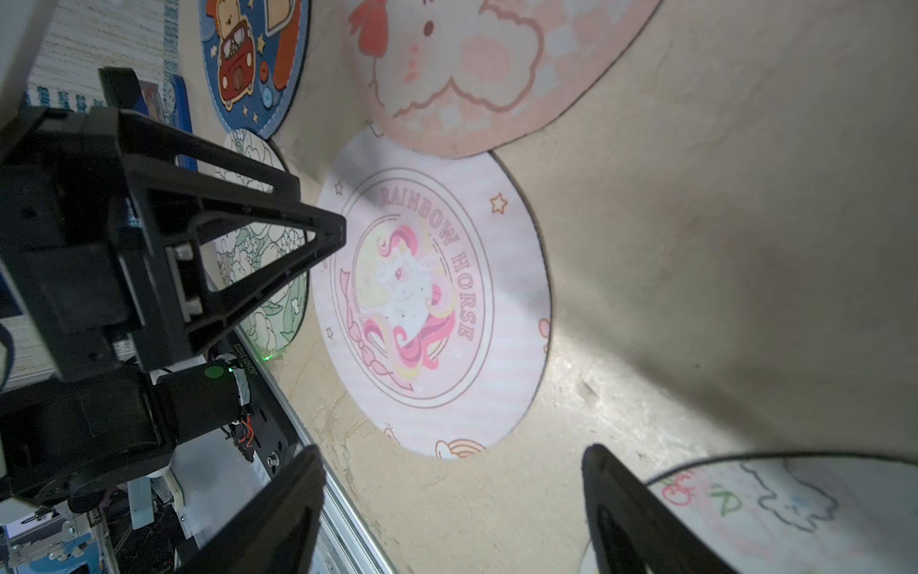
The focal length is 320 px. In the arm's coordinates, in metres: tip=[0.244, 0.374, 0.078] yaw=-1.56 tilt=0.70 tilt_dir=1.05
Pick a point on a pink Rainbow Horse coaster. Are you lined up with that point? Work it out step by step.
Pink Rainbow Horse coaster: pixel (431, 292)
Spot straight below the gripper: (537, 390)
Gap right in the picture: about -0.061 m
Gap up in the picture: about 0.036 m
Picture right, in the arm's axes = (cos(yaw), sin(yaw)) = (cos(-1.56), sin(-1.56)) = (0.011, -1.000)
Picture up, in the arm's axes = (-sin(yaw), cos(yaw)) = (1.000, 0.011)
Move = gap right * picture right + gap up * picture up = -0.061 * (0.011, -1.000) + 0.036 * (1.000, 0.011) = (0.035, 0.061) m
Goal = tip + move = (0.244, 0.374) + (0.035, 0.061) = (0.279, 0.435) m
Distance to move = sqrt(0.035^2 + 0.061^2) = 0.070 m
Lined up (within 0.02 m)? 0.070 >= 0.02, so no
